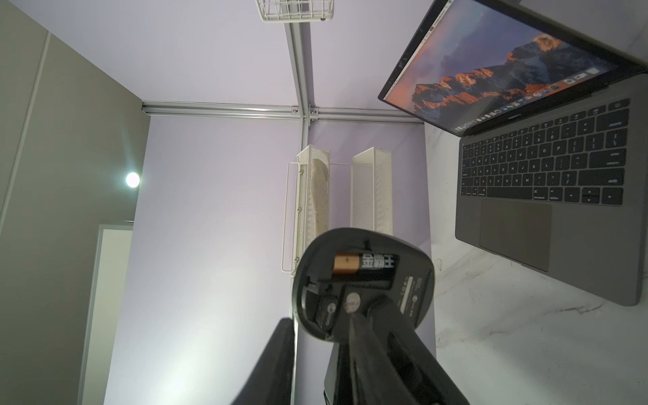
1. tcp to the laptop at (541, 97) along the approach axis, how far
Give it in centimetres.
26.5
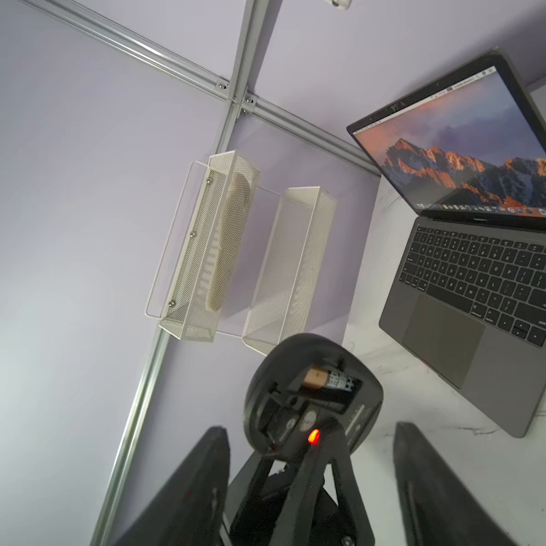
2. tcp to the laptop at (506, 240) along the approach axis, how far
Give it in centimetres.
30.7
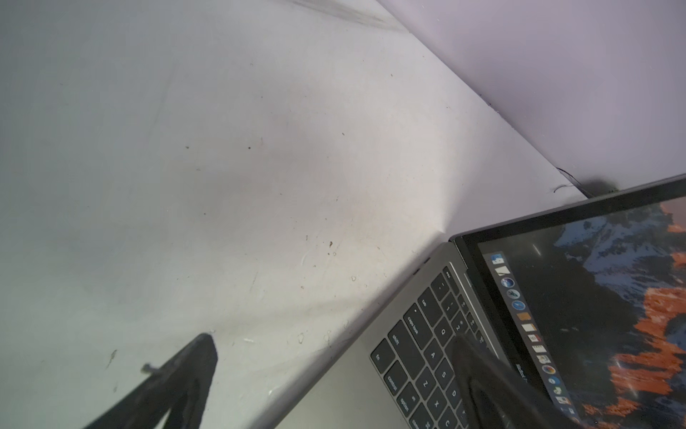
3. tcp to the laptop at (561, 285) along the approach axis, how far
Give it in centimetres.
8.1
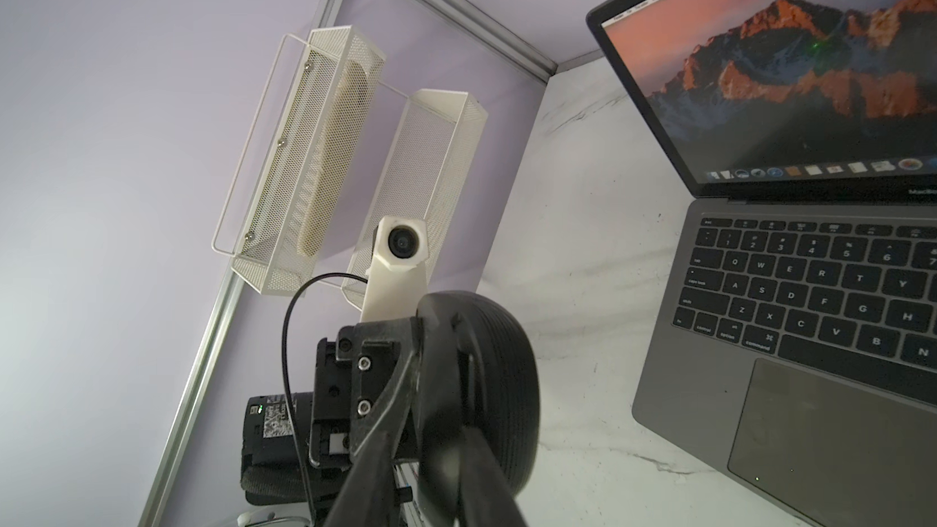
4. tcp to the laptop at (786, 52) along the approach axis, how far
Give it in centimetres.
19.8
